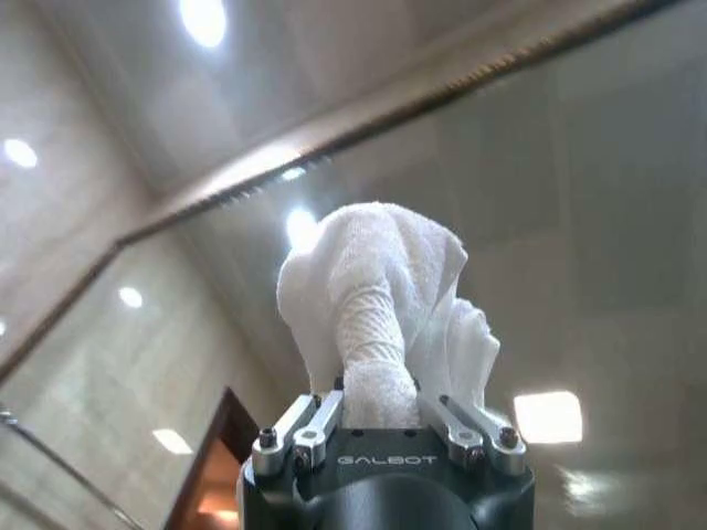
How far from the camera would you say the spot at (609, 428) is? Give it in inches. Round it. 50 in
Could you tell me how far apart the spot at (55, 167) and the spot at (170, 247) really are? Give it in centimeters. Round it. 36 cm
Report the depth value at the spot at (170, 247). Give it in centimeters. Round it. 127 cm
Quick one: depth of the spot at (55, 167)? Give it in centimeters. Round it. 101 cm
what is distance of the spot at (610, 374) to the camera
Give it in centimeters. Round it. 115 cm
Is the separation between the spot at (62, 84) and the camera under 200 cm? Yep
